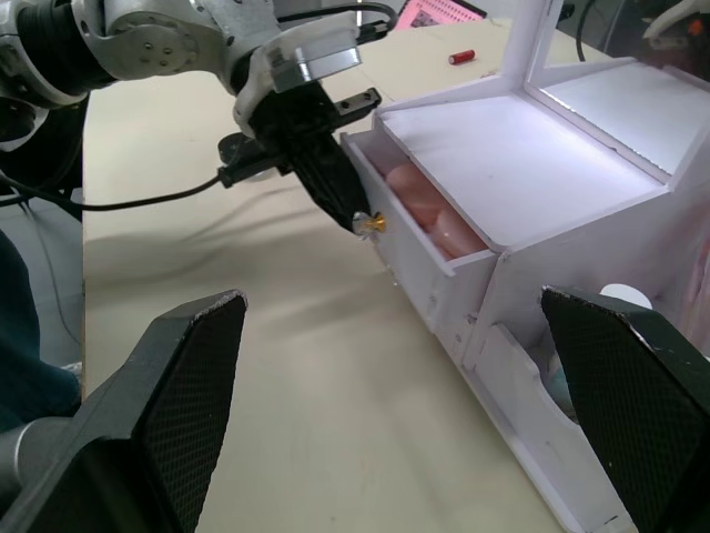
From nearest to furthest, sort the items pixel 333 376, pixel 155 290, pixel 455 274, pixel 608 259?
pixel 455 274 < pixel 608 259 < pixel 333 376 < pixel 155 290

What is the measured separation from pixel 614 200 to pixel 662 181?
0.036 m

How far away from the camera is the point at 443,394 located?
0.289 metres

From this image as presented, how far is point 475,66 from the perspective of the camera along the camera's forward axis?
67.2cm

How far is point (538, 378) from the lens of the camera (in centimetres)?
23.2

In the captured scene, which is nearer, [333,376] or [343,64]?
[343,64]

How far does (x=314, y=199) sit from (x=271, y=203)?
154 mm

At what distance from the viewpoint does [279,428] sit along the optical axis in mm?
271

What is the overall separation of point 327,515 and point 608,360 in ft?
0.692

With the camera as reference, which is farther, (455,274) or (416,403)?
(416,403)

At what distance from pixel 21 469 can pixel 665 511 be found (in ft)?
1.451

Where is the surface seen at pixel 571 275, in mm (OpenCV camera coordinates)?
(126, 8, 254)

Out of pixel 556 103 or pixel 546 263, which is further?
pixel 556 103

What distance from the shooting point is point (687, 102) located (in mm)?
303

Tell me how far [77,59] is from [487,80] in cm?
28.5

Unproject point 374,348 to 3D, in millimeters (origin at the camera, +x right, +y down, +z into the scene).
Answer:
(12, 61, 312)

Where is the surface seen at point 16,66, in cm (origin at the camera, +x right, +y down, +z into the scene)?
(-21.6, -12.4, 27.1)

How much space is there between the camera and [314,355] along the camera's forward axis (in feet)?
1.004

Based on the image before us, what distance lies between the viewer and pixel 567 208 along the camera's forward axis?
0.240m

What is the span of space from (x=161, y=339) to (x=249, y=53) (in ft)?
0.797

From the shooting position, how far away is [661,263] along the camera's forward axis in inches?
11.26

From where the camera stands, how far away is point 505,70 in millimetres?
336

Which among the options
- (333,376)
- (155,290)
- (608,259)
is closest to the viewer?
(608,259)
